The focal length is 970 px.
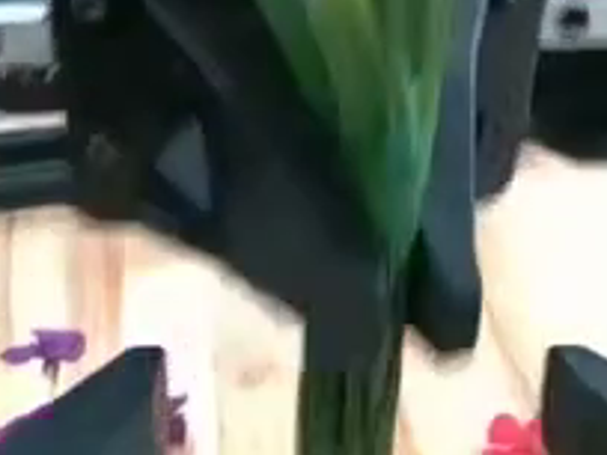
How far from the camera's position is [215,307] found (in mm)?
507

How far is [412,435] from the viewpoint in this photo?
16.62 inches

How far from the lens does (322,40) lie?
11.3 centimetres

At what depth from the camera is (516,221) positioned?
552 mm

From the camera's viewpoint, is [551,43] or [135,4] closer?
[135,4]

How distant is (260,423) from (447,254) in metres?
0.345

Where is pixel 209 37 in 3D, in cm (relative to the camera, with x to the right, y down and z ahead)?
(-1.2, -2.4, 12.5)

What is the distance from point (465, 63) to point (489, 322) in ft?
1.220

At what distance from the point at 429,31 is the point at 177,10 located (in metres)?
0.036

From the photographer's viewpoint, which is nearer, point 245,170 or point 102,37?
point 245,170

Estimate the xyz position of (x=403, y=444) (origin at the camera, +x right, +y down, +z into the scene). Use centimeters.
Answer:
(4.3, 9.4, 41.9)

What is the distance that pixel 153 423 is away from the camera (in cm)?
9.2

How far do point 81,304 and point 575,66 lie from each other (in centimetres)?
37.7

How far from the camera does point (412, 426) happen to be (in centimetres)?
42.7

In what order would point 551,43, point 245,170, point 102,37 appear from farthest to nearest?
point 551,43
point 102,37
point 245,170

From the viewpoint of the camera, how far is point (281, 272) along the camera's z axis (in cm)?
11.8

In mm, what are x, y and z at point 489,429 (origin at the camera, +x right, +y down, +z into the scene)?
(80, 87, 417)

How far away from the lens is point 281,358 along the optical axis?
47.2cm

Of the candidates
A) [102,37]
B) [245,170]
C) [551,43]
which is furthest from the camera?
[551,43]

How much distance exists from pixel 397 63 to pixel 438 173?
0.52 inches

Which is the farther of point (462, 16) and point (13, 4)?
point (13, 4)

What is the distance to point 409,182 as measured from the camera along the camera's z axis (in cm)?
10.6

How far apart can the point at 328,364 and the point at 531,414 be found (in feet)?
1.108
